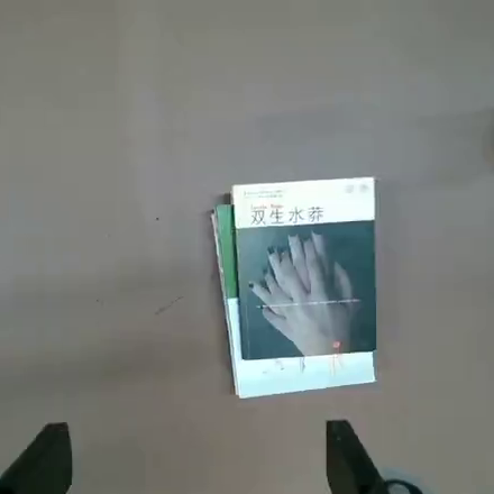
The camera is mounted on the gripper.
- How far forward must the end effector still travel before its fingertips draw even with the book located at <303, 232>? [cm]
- 36.6 cm
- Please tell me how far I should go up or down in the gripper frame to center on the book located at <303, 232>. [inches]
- up 2.3 in
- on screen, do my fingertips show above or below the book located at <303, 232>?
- below
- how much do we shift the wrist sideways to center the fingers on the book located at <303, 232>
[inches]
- right 3.9 in
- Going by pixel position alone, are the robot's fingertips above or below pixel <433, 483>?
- above
